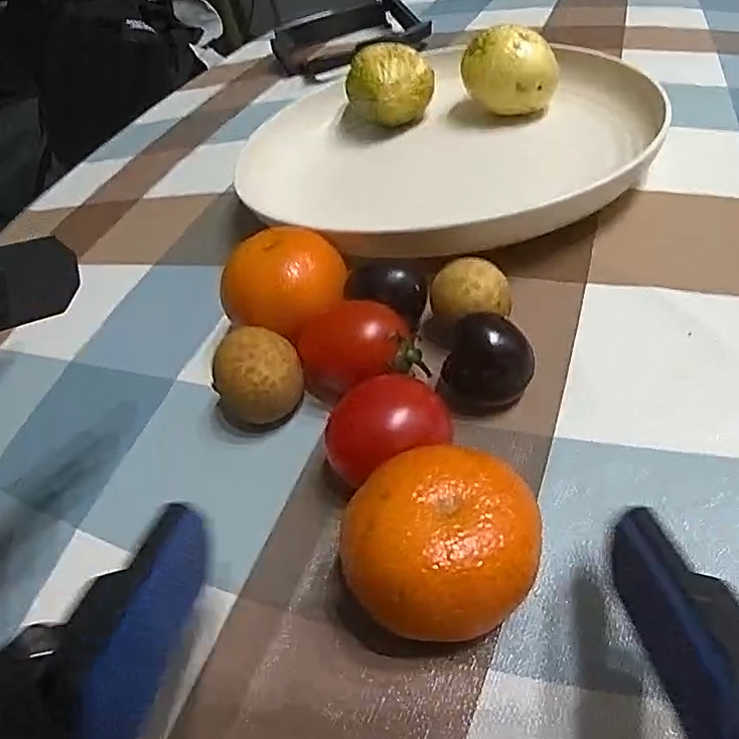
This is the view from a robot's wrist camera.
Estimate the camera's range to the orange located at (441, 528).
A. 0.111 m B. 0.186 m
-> A. 0.111 m
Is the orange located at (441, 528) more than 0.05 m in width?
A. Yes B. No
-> B. No
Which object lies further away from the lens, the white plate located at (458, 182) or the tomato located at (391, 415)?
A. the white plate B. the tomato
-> A. the white plate
